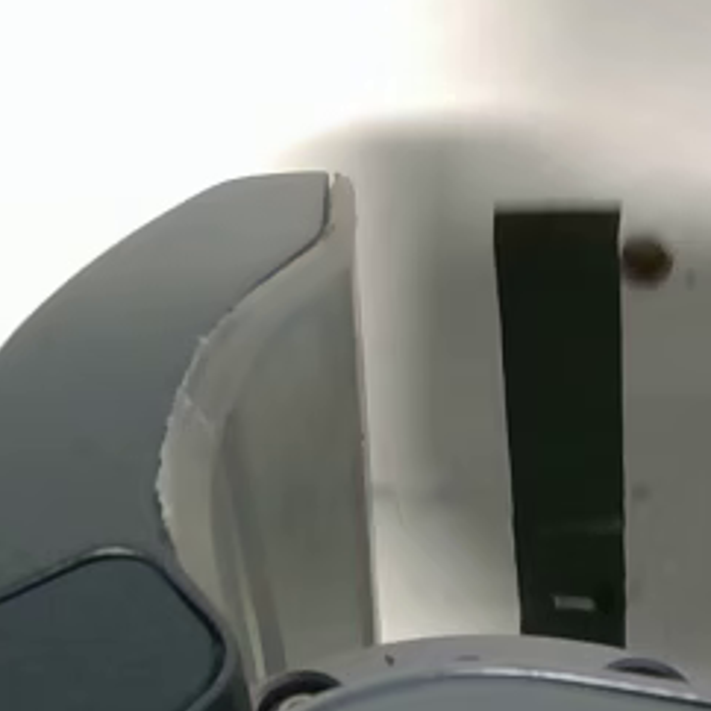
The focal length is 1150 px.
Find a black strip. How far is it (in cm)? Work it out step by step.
Location: (556, 260)
Endpoints: (510, 429), (622, 426)
Apparent size = sqrt((622 - 510)**2 + (429 - 426)**2) = 112 px
Actual size ~ 1.9 cm
Distance from the camera = focal length * actual size / apparent size = 1150 * 1.9 / 112 = 19.5 cm
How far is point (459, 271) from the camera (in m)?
0.192
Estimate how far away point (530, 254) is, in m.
0.188
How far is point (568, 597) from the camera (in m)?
0.219
